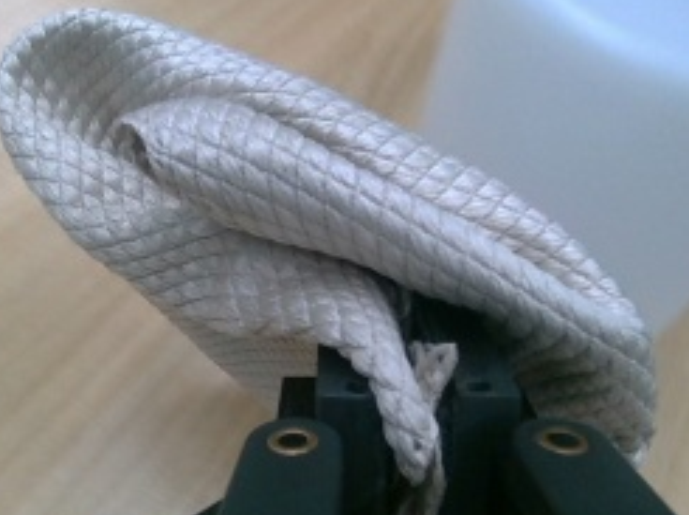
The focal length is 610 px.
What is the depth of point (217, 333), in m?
0.111
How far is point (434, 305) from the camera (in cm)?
9.5
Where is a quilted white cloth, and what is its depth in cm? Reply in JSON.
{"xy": [265, 204], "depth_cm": 8.5}
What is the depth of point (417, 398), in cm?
8.3
